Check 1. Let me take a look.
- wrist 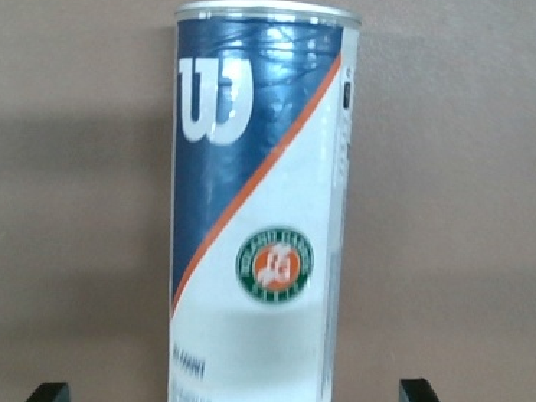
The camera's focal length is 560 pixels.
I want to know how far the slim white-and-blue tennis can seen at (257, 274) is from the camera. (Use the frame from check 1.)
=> 20.2cm
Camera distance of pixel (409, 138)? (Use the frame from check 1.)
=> 26.9cm
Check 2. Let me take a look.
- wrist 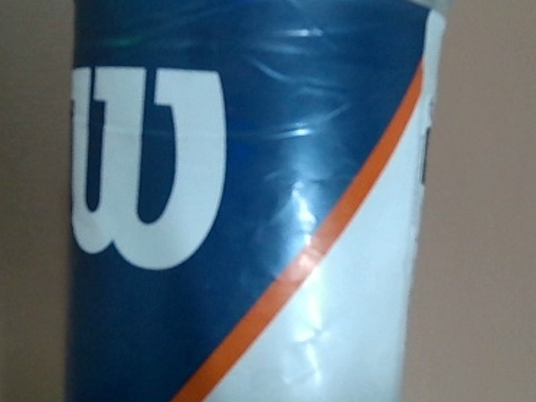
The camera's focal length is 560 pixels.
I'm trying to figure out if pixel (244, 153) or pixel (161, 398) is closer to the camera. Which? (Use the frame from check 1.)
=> pixel (244, 153)
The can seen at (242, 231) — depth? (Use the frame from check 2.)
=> 9.3cm
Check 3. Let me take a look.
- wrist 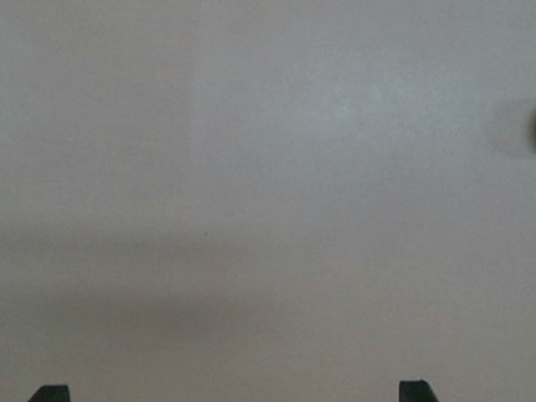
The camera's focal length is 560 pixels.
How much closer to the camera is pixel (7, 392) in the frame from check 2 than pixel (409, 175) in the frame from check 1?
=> 4.4cm
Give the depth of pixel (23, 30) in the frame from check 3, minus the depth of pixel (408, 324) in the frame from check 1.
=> 31.7cm
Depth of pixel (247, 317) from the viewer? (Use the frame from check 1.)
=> 20.5cm
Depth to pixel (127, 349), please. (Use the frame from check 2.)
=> 9.8cm
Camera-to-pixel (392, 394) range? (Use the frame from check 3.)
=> 63.6cm
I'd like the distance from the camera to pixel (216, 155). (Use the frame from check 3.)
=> 61.4cm
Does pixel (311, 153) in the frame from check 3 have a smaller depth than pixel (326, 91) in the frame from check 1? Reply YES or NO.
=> NO
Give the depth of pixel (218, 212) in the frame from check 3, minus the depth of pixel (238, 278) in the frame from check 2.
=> 52.7cm
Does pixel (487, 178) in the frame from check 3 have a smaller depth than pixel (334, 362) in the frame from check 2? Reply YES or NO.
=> NO
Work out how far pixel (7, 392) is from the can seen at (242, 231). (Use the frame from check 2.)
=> 18.5cm
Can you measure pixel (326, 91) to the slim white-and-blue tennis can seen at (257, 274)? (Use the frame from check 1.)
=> 6.9cm
